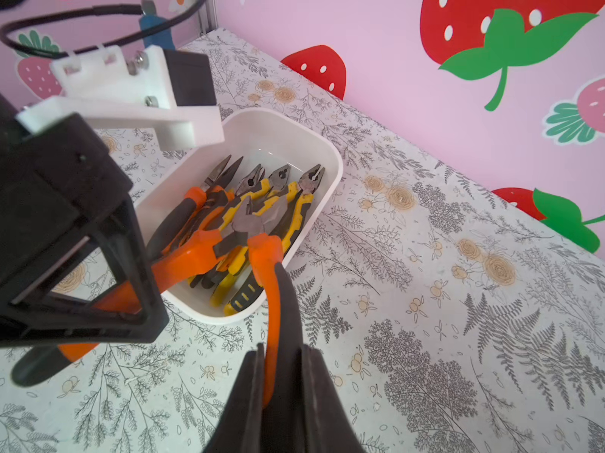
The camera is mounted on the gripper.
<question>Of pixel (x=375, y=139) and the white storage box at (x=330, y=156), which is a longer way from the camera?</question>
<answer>pixel (x=375, y=139)</answer>
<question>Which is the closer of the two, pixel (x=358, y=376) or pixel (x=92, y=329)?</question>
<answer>pixel (x=92, y=329)</answer>
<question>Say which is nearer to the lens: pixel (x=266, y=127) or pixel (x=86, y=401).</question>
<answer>pixel (x=86, y=401)</answer>
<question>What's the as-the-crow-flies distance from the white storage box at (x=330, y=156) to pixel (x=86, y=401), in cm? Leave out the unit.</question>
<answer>35.1</answer>
